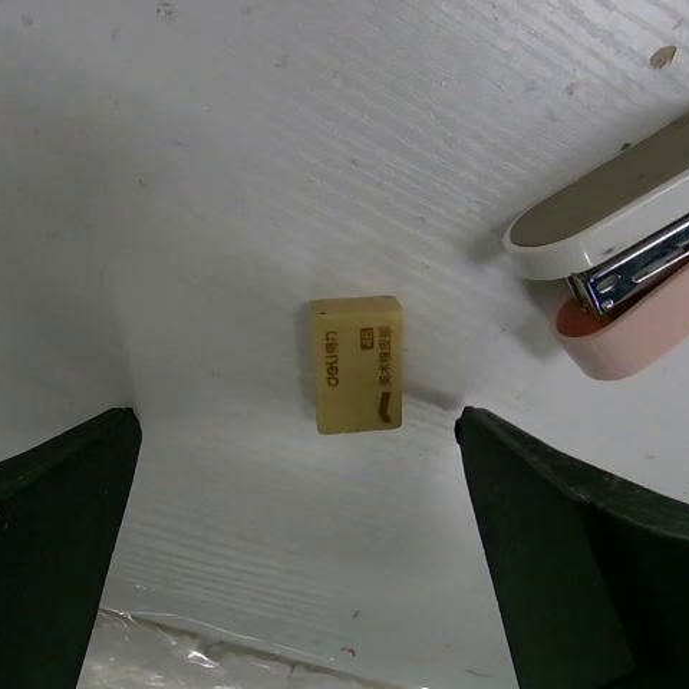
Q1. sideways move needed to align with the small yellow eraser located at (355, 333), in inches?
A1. Right: 0.6 inches

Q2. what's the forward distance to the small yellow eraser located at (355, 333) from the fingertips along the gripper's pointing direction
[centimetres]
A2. 0.5 centimetres

